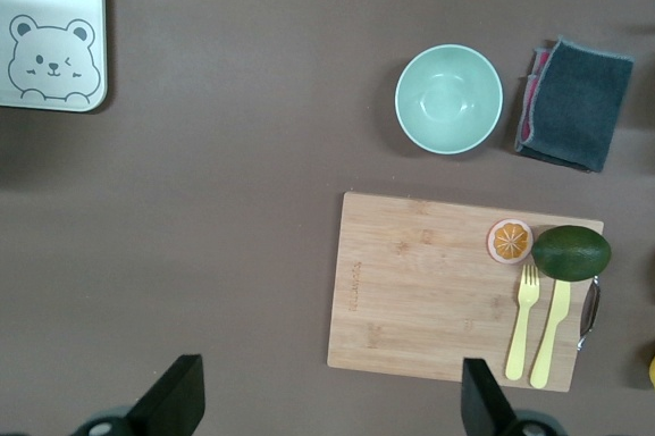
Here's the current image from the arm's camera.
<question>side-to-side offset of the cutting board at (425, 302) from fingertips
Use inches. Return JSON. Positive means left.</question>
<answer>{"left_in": -3.6}</answer>
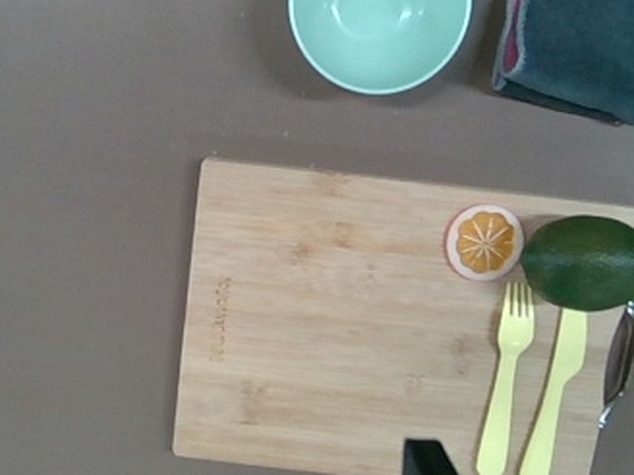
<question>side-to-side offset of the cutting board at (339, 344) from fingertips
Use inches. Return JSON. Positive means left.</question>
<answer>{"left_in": -3.6}</answer>
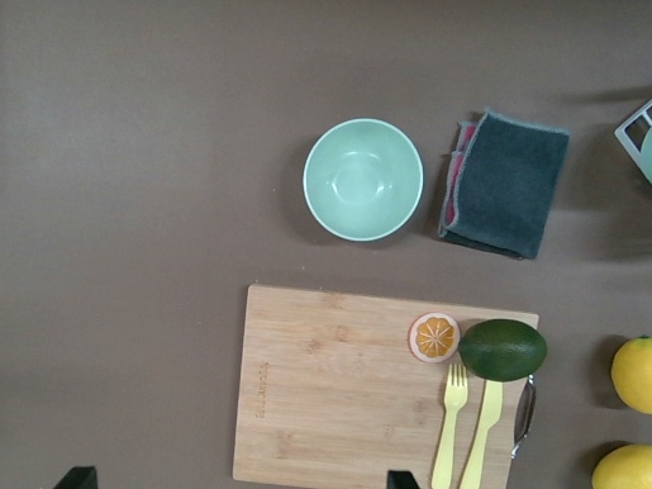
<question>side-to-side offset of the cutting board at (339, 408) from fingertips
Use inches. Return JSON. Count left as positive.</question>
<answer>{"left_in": -3.4}</answer>
